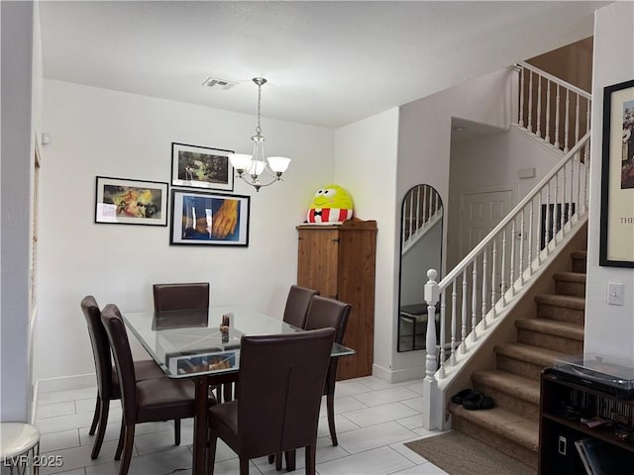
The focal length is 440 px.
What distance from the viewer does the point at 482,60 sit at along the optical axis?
3.24 m

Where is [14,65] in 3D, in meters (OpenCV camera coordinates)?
(-1.48, -0.84, 2.16)

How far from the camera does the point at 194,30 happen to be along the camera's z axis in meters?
2.78

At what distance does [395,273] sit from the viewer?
4383mm

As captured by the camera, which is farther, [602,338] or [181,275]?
[181,275]

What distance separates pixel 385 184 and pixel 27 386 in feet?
11.1

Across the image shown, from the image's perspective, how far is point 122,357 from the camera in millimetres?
2277

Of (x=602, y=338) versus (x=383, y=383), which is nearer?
(x=602, y=338)

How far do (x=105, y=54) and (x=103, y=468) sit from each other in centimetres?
278

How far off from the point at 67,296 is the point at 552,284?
165 inches

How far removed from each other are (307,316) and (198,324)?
0.82m

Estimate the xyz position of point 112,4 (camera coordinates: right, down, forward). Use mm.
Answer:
(-1163, -1326, 2500)

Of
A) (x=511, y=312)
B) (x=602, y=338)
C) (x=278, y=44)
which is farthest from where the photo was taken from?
(x=511, y=312)

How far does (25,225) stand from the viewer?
7.09 feet

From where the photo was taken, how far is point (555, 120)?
5.35 m

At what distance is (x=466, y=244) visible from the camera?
5.95 metres

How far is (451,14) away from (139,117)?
2933mm

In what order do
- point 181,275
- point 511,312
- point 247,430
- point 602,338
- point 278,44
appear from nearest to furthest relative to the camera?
point 247,430 < point 602,338 < point 278,44 < point 511,312 < point 181,275

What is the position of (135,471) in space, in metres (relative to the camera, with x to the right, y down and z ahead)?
(-1.06, 1.37, 2.57)

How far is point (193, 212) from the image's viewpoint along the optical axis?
438 centimetres

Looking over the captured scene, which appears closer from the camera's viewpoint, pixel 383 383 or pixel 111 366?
pixel 111 366

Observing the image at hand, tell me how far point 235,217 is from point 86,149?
1.49 m

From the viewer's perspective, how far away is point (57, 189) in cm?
380
